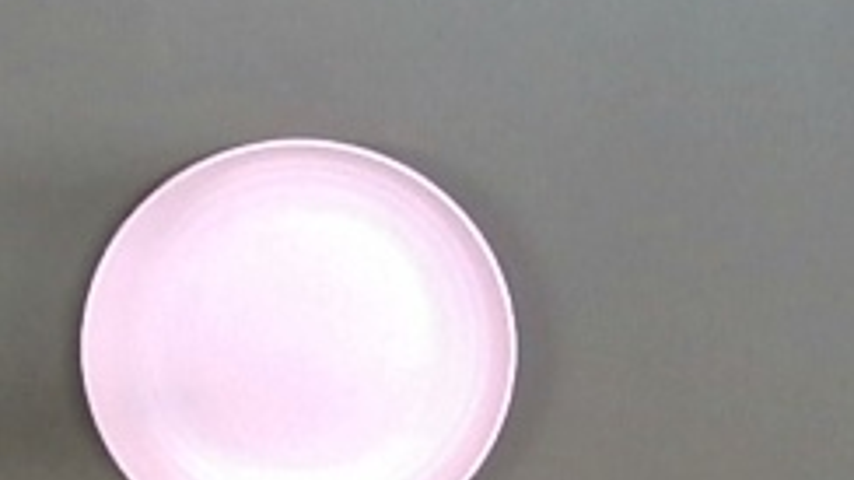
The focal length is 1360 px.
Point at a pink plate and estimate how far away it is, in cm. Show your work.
Position in the image: (299, 352)
Opposite edges: (78, 350), (516, 350)
Apparent size = 516 - 78 = 438 px
Actual size ~ 19.8 cm
Depth = focal length * actual size / apparent size = 1360 * 19.8 / 438 = 61.5 cm
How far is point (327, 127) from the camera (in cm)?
61.4
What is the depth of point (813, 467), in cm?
65.7
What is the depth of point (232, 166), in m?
0.60
